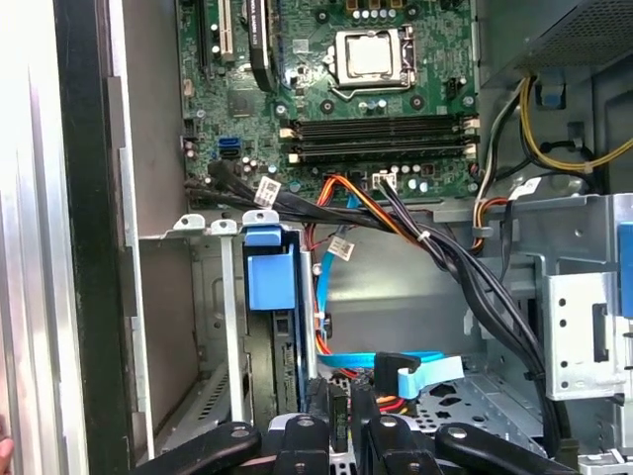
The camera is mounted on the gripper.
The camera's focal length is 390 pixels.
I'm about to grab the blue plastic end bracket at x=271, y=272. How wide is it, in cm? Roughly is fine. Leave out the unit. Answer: 2
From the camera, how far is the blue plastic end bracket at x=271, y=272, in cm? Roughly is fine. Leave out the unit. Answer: 19
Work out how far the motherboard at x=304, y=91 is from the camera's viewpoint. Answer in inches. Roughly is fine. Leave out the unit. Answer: 13
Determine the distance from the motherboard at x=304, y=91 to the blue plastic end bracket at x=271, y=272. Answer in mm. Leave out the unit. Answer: 195
